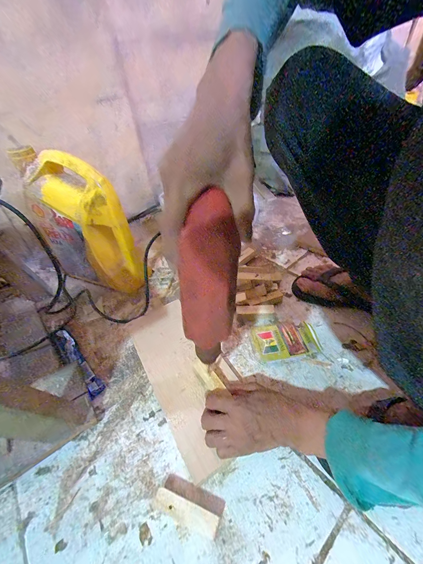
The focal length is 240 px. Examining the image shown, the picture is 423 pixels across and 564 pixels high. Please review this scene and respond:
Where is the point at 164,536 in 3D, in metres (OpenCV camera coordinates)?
(-0.052, 0.283, 0.270)

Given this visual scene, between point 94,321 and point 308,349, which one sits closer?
point 308,349

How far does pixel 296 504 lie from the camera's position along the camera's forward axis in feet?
0.92

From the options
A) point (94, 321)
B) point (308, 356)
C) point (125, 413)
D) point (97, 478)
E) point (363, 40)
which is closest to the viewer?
point (363, 40)

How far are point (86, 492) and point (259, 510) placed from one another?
8.46 inches

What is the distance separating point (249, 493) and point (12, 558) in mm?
273

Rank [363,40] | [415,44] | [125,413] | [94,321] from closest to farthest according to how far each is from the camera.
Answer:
[415,44]
[363,40]
[125,413]
[94,321]

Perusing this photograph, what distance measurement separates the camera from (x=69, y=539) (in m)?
0.28

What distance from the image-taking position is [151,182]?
822 millimetres

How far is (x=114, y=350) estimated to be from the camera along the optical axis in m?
0.46

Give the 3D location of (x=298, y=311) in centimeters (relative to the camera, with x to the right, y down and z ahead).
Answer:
(17.9, 6.1, 49.9)

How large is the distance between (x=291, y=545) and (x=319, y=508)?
1.90 inches

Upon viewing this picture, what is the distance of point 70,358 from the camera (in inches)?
17.32

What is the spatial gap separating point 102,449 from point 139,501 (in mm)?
86

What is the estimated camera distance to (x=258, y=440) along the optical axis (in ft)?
0.96

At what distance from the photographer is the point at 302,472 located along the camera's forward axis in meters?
0.30

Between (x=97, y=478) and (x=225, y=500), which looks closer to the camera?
(x=225, y=500)

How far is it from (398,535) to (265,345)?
257mm

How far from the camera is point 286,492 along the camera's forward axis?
0.949 feet

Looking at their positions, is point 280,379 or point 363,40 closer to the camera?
point 363,40

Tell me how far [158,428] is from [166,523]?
0.336 ft

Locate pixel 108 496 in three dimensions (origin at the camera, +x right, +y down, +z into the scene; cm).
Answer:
(-12.8, 26.6, 30.1)

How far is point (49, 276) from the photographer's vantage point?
0.64m
